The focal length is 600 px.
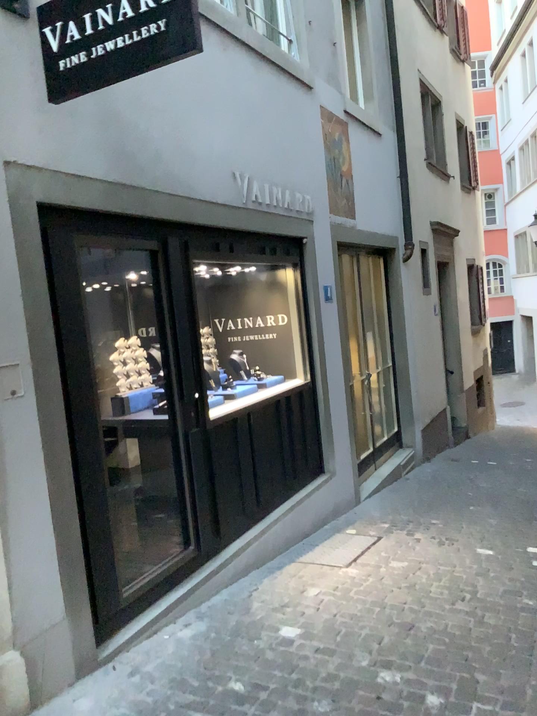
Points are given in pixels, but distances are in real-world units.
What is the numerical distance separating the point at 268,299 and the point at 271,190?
84 centimetres

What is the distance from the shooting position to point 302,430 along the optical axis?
4.98 metres

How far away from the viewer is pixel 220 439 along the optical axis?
13.0ft

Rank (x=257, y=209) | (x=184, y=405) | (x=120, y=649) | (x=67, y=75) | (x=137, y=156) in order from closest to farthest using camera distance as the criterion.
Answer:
(x=67, y=75) < (x=120, y=649) < (x=137, y=156) < (x=184, y=405) < (x=257, y=209)

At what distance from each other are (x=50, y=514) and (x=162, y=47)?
6.32ft

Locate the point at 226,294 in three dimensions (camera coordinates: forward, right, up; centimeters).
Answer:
(408, -28, 39)

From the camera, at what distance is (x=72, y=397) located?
9.13ft

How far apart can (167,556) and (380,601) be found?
123 centimetres

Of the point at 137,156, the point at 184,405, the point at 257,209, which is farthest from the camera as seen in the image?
the point at 257,209

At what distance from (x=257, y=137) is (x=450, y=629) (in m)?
3.46

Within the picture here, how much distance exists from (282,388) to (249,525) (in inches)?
40.8

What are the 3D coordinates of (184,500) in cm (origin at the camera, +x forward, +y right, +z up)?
(355, -49, -89)

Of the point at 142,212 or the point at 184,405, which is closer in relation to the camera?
the point at 142,212

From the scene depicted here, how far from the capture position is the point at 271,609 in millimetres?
3314

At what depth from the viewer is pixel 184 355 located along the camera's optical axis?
12.1 feet

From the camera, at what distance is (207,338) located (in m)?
3.80

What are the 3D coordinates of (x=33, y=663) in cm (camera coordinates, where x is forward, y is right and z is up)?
(245, -96, -128)

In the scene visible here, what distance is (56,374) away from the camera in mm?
2668

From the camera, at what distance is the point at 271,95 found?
4.66 meters

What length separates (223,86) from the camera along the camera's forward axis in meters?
4.06

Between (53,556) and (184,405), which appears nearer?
(53,556)

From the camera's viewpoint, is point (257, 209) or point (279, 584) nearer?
point (279, 584)

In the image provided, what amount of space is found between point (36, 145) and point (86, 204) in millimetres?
359
